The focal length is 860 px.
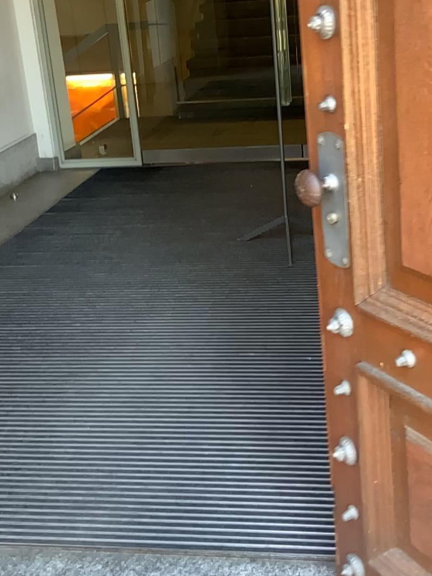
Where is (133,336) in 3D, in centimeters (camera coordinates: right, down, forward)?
(-34, 20, 361)

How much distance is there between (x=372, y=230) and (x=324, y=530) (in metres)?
1.06

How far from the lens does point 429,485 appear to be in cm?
167

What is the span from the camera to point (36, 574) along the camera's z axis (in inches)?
91.3

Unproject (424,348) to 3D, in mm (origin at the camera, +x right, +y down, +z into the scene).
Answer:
(375, 108, 1544)

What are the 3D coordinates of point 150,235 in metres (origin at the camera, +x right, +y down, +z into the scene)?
(-0.36, -0.29, 4.72)

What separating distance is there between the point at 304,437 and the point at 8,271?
2183 mm

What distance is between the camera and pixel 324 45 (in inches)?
61.2

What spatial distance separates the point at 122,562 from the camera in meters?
2.33

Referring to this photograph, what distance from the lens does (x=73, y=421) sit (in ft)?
9.91

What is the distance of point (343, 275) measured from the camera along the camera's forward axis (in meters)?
1.69

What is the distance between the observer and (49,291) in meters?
4.14

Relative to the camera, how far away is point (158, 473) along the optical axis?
2680mm

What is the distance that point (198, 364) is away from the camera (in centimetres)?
334
